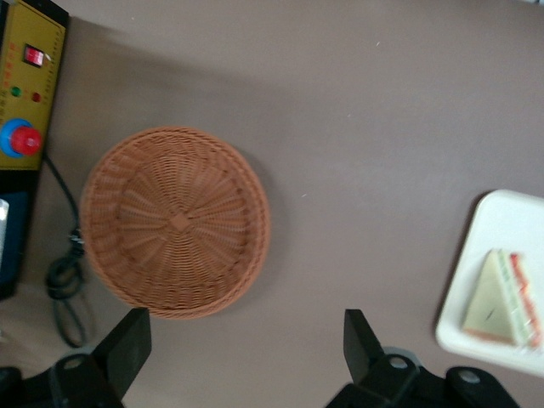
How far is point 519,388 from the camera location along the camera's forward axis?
1.767 ft

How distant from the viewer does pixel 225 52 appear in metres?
0.514

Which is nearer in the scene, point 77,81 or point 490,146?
point 490,146

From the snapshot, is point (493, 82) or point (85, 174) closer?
point (493, 82)

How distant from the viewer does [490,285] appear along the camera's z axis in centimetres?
49.8

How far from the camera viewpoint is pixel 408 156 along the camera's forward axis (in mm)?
511

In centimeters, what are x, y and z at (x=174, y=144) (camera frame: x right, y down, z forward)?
(-15.1, -9.6, 49.9)

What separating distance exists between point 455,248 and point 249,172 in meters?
0.346

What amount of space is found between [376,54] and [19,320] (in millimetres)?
759

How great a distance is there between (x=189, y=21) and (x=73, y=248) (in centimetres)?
41.6

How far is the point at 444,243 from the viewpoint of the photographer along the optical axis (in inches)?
20.52

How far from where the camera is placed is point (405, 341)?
21.40 inches

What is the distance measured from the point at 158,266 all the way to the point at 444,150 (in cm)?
49.1

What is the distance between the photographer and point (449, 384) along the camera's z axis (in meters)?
0.095

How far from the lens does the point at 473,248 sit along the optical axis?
1.693ft

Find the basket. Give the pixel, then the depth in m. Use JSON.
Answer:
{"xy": [173, 223], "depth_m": 0.532}

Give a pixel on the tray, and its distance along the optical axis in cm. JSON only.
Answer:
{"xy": [509, 222], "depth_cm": 50.8}

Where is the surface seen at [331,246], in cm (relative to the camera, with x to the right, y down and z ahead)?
(9.2, 6.2, 53.5)

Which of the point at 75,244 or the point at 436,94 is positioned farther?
the point at 75,244
